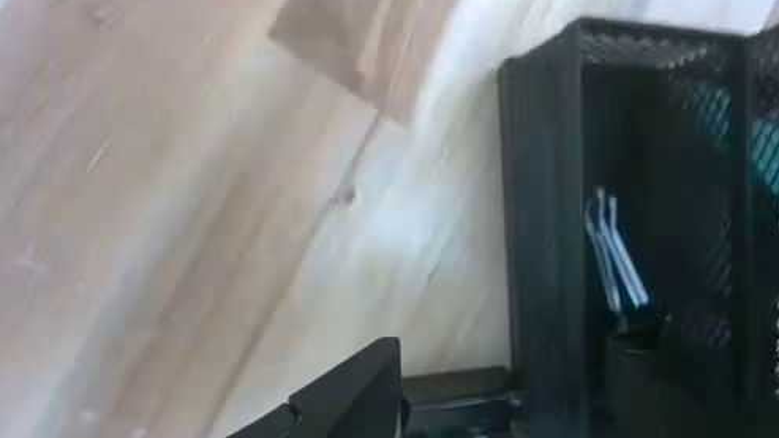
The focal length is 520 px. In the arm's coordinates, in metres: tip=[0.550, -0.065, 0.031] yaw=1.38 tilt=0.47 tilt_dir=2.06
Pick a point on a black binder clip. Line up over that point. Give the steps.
Black binder clip: pixel (459, 413)
Going straight down, the gripper lands at: (442, 327)
Offset right in the picture ≈ 0.002 m
Offset up in the picture ≈ -0.023 m
Picture right, in the arm's axes = (cos(yaw), sin(yaw)) = (cos(1.38), sin(1.38)) = (0.190, 0.982)
Picture up, in the arm's axes = (-sin(yaw), cos(yaw)) = (-0.982, 0.190)
Move = offset right × picture right + offset up × picture up = 0.002 × (0.190, 0.982) + (-0.023) × (-0.982, 0.190) = (0.023, -0.002) m
New position = tip + move = (0.550, -0.065) + (0.023, -0.002) = (0.573, -0.067) m
Distance to move = √(0.023² + (-0.002)²) = 0.023 m
Lined up before the move (within 0.02 m)? 0.023 ≥ 0.02, so no
